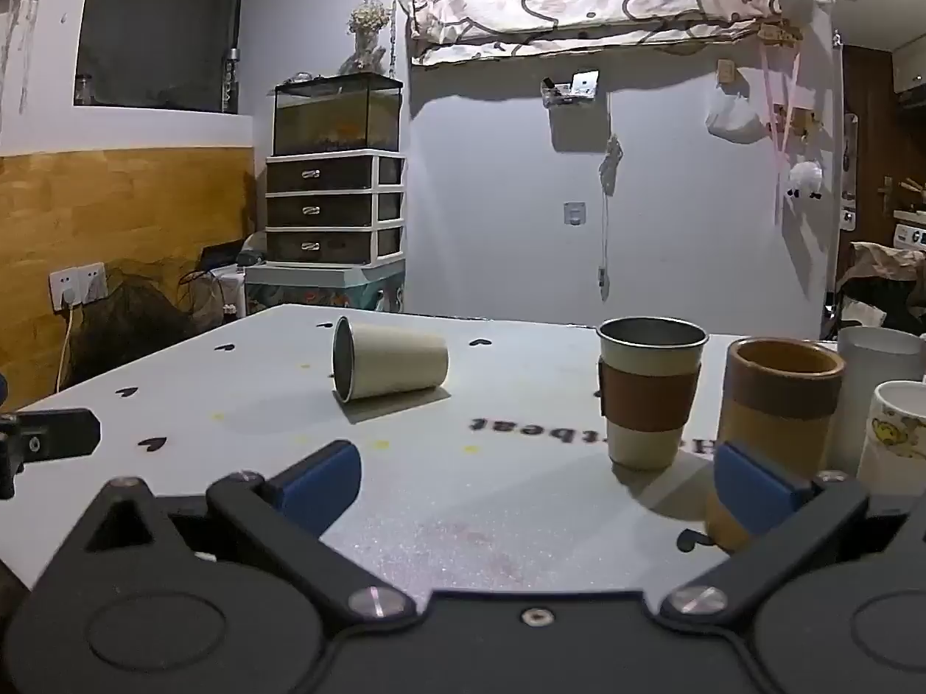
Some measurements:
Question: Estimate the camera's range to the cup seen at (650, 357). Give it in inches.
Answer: 14.3 inches.

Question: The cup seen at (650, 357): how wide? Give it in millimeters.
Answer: 67 millimeters.

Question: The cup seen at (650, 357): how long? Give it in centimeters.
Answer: 11.8 centimeters.

